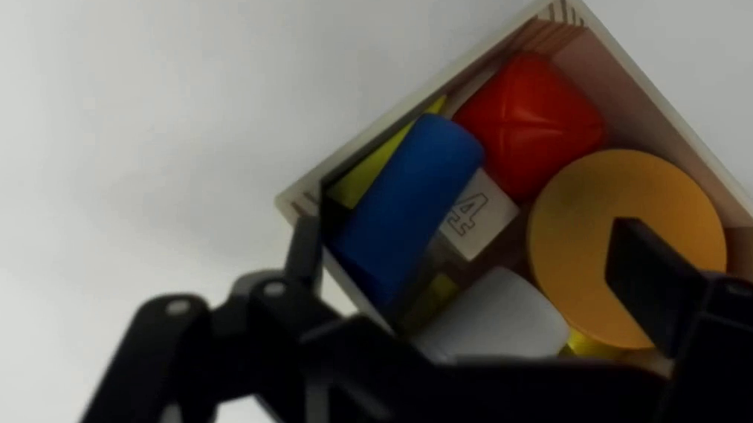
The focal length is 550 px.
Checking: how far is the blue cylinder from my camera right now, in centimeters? approximately 17.8 cm
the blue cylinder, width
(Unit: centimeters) approximately 2.7 cm
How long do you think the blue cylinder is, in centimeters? approximately 6.3 cm
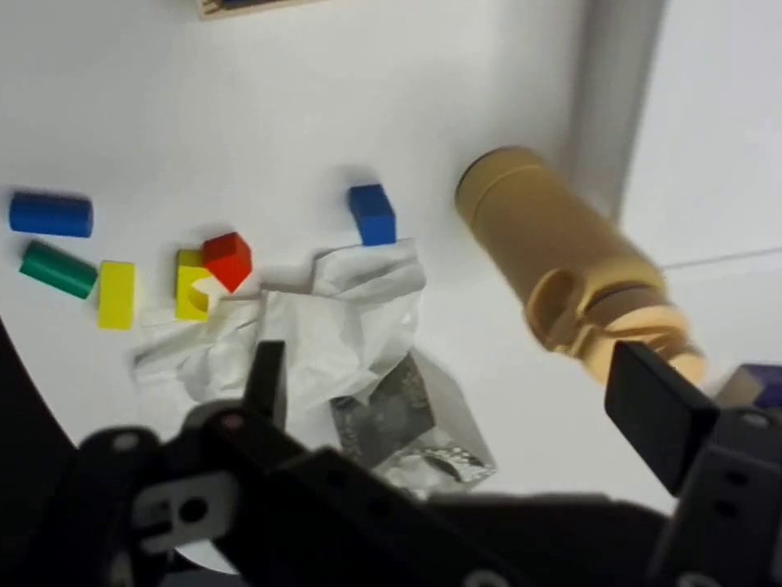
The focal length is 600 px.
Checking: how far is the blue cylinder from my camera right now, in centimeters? approximately 50.2 cm
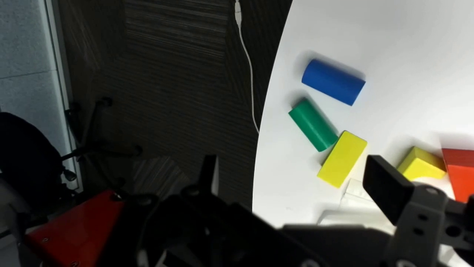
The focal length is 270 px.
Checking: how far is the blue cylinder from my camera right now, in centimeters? approximately 29.0 cm
